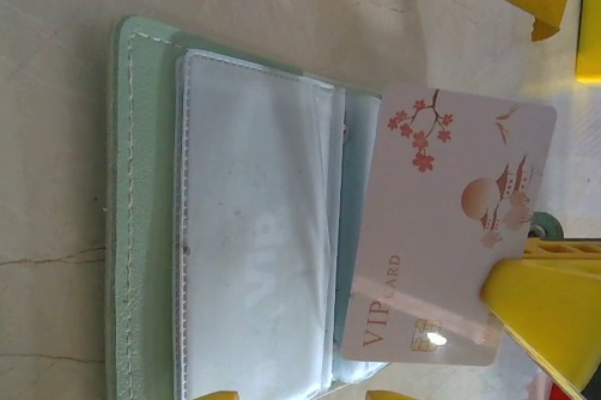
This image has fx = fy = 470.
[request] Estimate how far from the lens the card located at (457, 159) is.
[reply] ~0.138 metres
